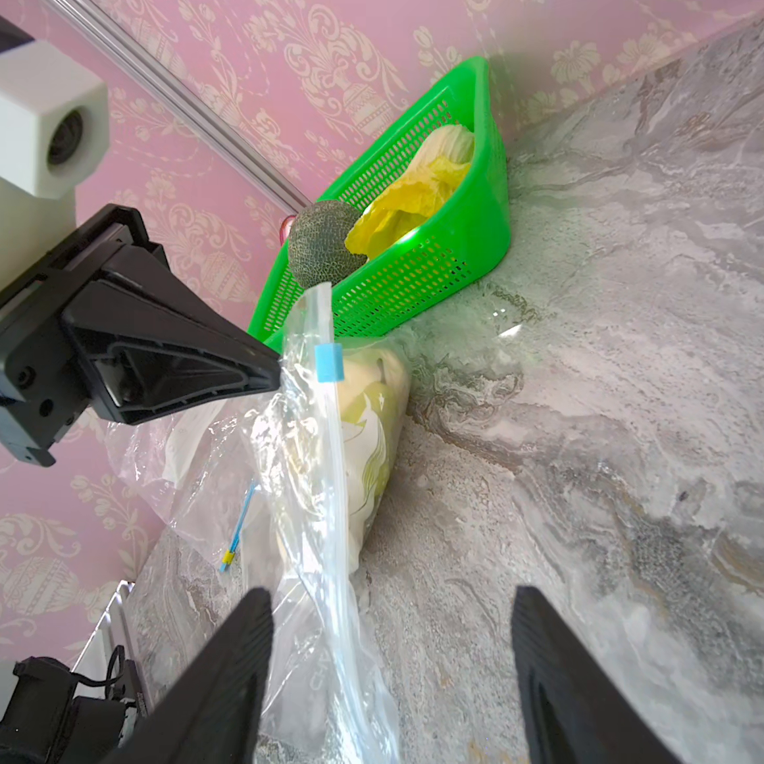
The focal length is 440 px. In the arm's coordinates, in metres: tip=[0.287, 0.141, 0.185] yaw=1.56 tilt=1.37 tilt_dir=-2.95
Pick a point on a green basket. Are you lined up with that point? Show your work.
Green basket: pixel (459, 244)
Going straight down, the gripper lands at: (691, 739)
Error right in the image ≈ -0.022 m
Error up in the image ≈ 0.316 m
Image right, in the arm's axes = (cos(yaw), sin(yaw)) = (cos(1.56), sin(1.56)) = (0.011, 1.000)
Image up, in the arm's axes = (-sin(yaw), cos(yaw)) = (-1.000, 0.011)
Move = error right * image right + error up * image up = -0.022 * (0.011, 1.000) + 0.316 * (-1.000, 0.011) = (-0.316, -0.019) m
Goal = tip + move = (0.287, 0.141) + (-0.316, -0.019) = (-0.029, 0.122) m
Length of the move = sqrt((-0.316)^2 + (-0.019)^2) = 0.317 m
Lined up (within 0.02 m)? 0.317 >= 0.02, so no
